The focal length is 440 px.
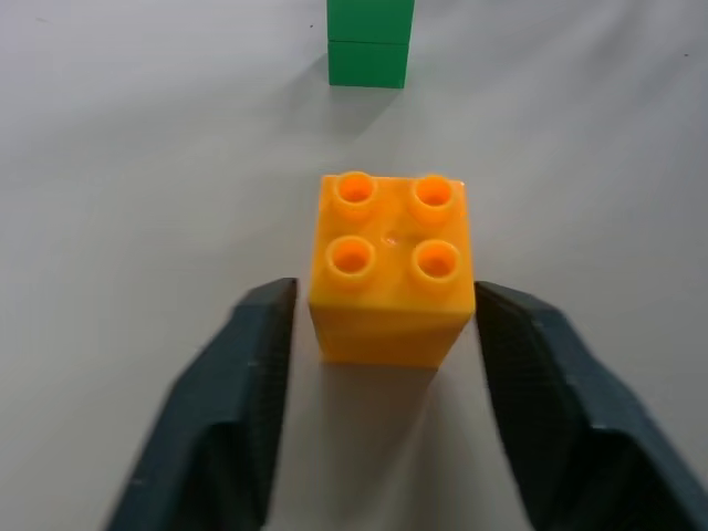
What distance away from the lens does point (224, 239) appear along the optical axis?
0.428ft

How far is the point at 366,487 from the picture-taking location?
9.3 centimetres

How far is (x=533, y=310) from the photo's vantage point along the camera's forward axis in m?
0.08

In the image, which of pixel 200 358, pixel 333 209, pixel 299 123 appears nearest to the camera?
pixel 200 358

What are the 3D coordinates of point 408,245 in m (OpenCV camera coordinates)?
(0.011, -0.005, 0.089)

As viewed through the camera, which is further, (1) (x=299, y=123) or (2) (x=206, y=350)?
(1) (x=299, y=123)

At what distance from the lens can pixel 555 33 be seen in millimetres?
192

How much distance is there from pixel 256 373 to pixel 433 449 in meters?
0.05

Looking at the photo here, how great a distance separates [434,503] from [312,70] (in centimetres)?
16.6

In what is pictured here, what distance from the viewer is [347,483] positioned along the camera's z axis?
0.308ft

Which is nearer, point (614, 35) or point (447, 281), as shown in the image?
point (447, 281)

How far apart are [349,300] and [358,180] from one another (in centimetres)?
2.7

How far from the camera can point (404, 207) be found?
0.307 feet

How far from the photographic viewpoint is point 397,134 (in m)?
0.16

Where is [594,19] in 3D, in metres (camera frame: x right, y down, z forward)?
(0.111, -0.114, 0.198)

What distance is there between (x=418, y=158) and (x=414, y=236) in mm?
68

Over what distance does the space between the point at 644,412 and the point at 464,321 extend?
0.109 feet

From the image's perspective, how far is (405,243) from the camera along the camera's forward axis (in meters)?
0.09

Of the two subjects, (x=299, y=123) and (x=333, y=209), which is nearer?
(x=333, y=209)

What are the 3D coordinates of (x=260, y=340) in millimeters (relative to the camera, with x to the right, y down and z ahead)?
(-16, 12, 73)

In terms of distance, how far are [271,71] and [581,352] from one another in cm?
16.7

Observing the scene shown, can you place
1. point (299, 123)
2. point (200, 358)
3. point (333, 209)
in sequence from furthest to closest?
1. point (299, 123)
2. point (333, 209)
3. point (200, 358)

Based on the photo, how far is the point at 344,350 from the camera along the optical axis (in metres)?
0.10
